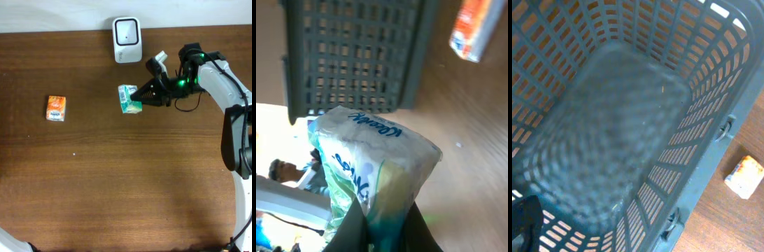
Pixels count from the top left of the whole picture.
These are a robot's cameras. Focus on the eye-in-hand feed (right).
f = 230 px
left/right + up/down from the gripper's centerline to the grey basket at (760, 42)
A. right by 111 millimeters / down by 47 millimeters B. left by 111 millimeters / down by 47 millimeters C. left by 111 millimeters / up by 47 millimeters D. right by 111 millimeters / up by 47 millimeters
D.
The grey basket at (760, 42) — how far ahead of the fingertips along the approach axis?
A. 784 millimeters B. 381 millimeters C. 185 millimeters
C.
